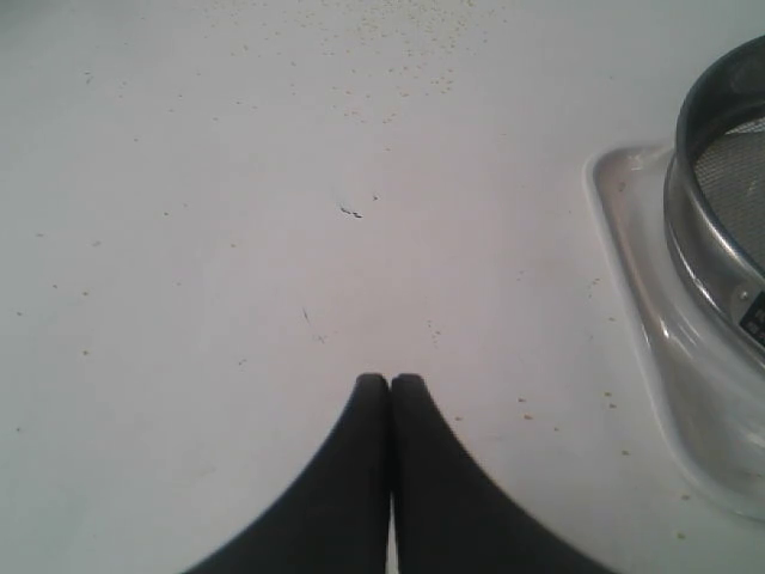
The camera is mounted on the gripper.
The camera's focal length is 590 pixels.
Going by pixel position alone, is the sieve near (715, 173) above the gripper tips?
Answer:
yes
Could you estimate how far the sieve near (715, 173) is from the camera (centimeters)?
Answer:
29.6
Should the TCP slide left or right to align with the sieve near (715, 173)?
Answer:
right
